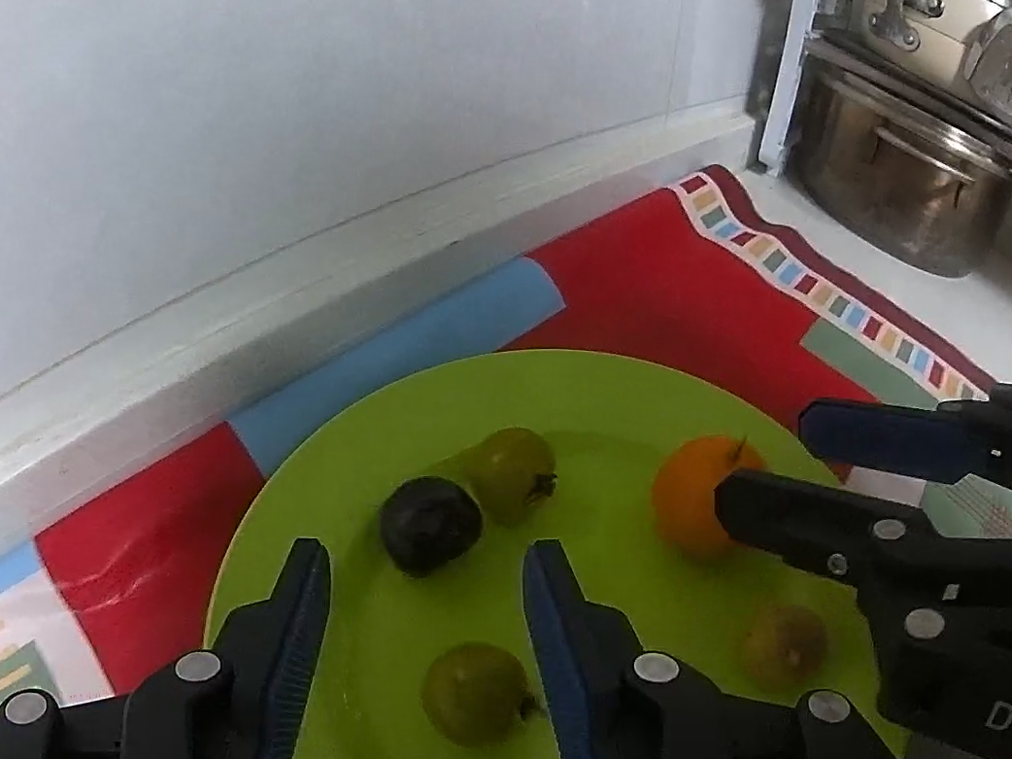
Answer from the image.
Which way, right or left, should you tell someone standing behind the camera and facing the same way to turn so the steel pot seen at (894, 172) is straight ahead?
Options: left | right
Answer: right
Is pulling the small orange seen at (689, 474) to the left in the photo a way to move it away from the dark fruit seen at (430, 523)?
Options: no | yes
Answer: no
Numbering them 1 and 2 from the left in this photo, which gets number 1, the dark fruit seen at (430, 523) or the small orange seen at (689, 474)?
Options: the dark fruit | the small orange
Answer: the dark fruit
